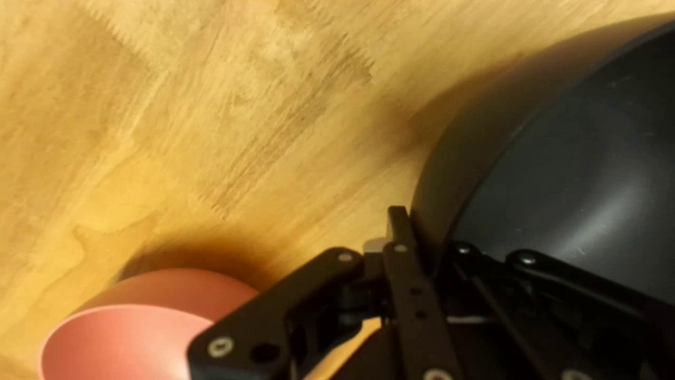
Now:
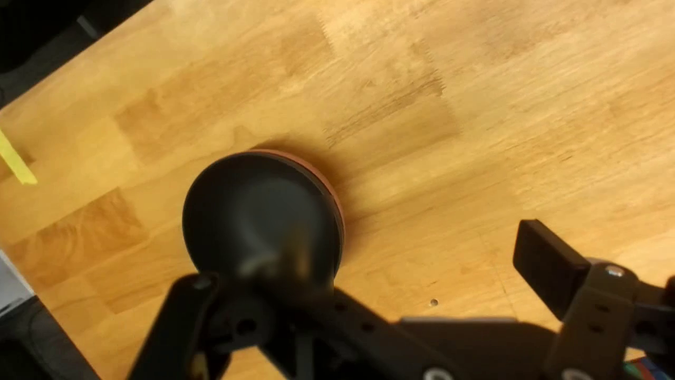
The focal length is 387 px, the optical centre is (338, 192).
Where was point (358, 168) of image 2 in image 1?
[281, 236]
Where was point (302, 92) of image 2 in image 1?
[138, 149]
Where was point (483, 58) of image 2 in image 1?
out of view
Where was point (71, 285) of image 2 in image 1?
out of view
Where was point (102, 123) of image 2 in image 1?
out of view
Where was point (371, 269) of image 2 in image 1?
hidden
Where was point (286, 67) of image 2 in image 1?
[91, 118]
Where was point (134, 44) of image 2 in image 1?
out of view
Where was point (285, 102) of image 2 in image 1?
[120, 172]
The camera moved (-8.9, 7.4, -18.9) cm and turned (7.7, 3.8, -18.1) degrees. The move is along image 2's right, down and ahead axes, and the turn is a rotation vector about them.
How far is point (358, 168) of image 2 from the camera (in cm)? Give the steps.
In image 1: (281, 236)
Lens distortion: small
With the camera's turn undone = (281, 236) rotated by (-7.7, -3.8, 18.1) degrees = (234, 265)
Parallax in x = 234 - 358 = -124 px
Pixels from centre = 234 - 338 = -104 px
Depth = (focal length * move right - pixels from centre * move ahead) / parallax = (387 * (-8.9) - (-104) * (-18.9)) / (-124) = (-3444.3 - 1965.6) / (-124) = -5409.9 / (-124) = 43.6 cm
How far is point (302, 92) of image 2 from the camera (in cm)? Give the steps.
In image 1: (138, 149)
Lens distortion: small
With the camera's turn undone = (138, 149) rotated by (-7.7, -3.8, 18.1) degrees = (124, 135)
Parallax in x = 124 - 302 = -178 px
Pixels from centre = 124 - 338 = -214 px
Depth = (focal length * move right - pixels from centre * move ahead) / parallax = (387 * (-8.9) - (-214) * (-18.9)) / (-178) = (-3444.3 - 4044.6) / (-178) = -7488.9 / (-178) = 42.1 cm
